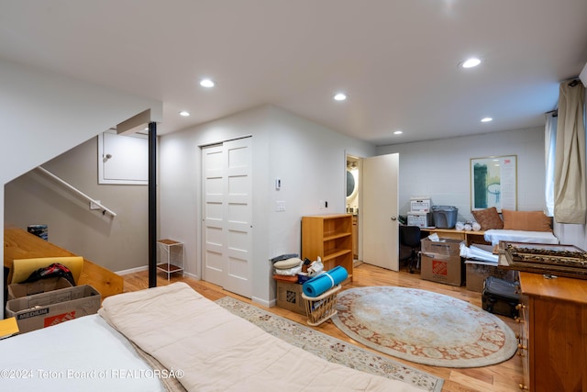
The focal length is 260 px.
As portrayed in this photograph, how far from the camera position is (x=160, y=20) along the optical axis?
1652 millimetres

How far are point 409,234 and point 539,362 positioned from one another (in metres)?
3.24

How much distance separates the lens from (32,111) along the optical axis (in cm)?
221

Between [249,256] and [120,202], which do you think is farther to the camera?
[120,202]

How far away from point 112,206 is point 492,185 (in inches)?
247

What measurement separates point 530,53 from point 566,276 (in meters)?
1.65

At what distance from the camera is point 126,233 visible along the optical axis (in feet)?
14.1

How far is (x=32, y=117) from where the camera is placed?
86.9 inches

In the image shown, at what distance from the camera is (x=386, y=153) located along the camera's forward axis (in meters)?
5.62

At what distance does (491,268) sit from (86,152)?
6039mm

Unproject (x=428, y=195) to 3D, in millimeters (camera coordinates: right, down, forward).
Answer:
(2632, -18, 5066)

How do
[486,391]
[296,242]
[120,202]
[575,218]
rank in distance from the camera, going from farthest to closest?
[120,202] → [296,242] → [575,218] → [486,391]

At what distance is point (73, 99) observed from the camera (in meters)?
2.43

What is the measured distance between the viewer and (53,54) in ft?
6.69

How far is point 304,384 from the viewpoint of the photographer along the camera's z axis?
921 mm

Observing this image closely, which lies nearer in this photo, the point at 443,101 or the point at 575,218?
the point at 575,218

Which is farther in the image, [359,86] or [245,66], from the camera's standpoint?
[359,86]

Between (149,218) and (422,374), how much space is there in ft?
9.84

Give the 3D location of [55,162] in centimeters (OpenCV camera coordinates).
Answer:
(-330, -46, 361)

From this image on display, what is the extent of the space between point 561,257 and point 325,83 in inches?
91.0

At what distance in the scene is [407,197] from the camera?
530 centimetres

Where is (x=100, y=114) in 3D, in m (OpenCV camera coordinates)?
(-1.92, -0.81, 2.59)

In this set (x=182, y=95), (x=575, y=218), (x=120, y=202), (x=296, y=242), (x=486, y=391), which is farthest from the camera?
(x=120, y=202)
